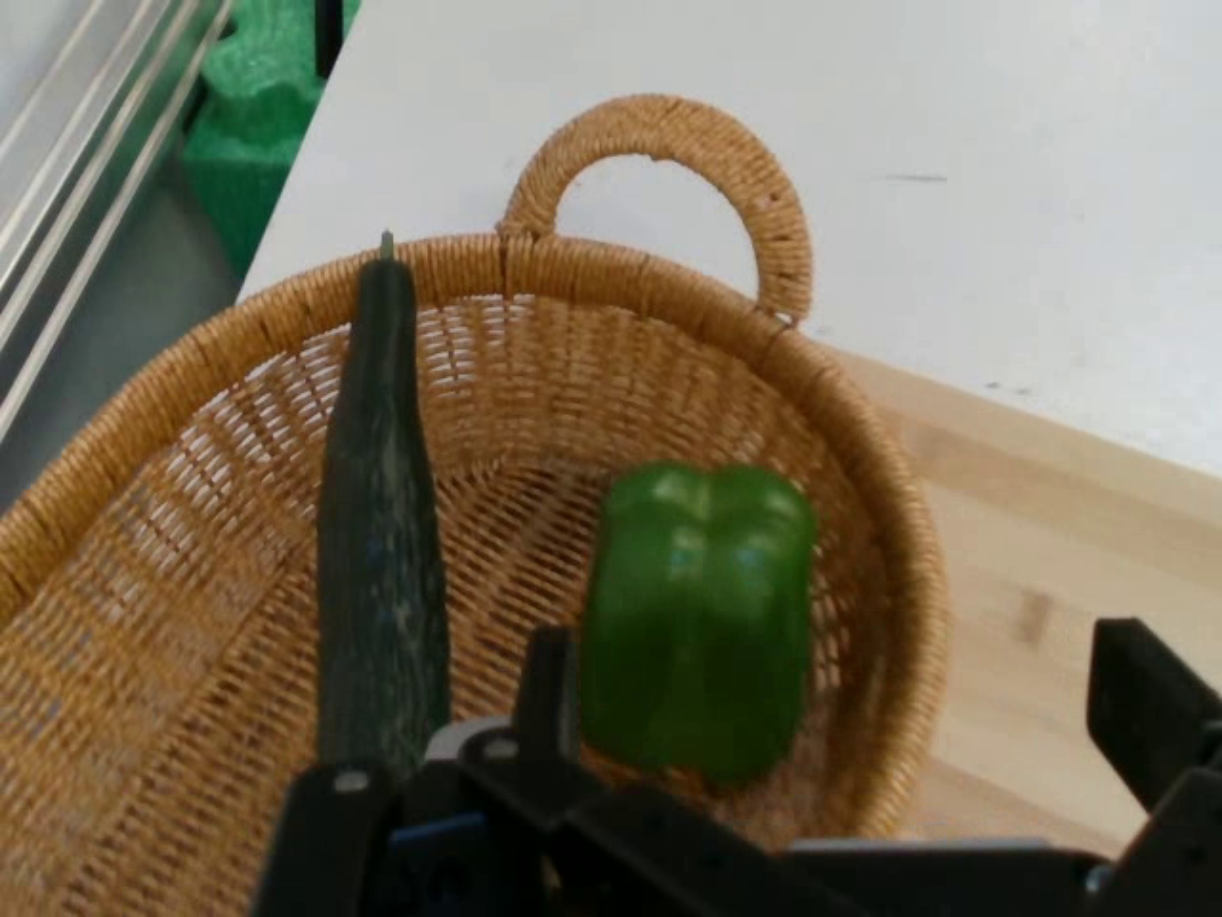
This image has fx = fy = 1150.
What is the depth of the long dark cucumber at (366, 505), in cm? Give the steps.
Actual size ≈ 3.2 cm
Endpoints: (319, 505), (436, 505)
Size in the image = 436 - 319 = 117 px
Distance from the camera = focal length × actual size / size in the image = 1150 × 3.2 / 117 = 31.5 cm
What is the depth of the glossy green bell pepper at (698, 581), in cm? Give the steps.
Actual size ≈ 8.4 cm
Endpoints: (690, 767), (704, 471)
Size in the image = √((704 - 690)² + (767 - 471)²) = 296 px
Distance from the camera = focal length × actual size / size in the image = 1150 × 8.4 / 296 = 32.6 cm
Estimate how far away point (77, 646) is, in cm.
36.3
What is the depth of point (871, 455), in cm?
33.0
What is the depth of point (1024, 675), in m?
0.369
